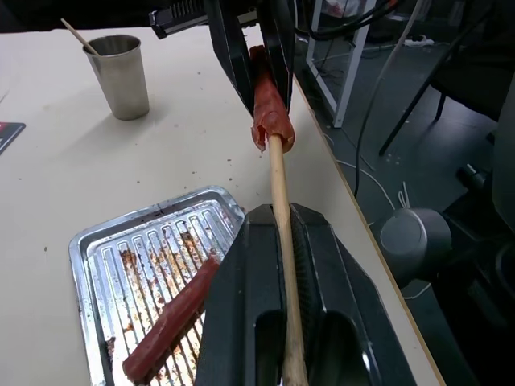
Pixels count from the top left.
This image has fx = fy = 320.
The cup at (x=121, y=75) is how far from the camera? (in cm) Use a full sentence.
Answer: In this image, the depth of the cup at (x=121, y=75) is roughly 35.9 cm.
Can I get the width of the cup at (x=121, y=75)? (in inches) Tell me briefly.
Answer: Edge to edge, the cup at (x=121, y=75) spans 2.1 in.
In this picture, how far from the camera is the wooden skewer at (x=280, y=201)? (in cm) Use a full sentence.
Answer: Seen from the camera, the wooden skewer at (x=280, y=201) lies at a depth of 9.3 cm.
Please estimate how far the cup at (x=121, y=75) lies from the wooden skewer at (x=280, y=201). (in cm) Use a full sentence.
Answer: The vector from the cup at (x=121, y=75) to the wooden skewer at (x=280, y=201) has a length of 34.1 cm.
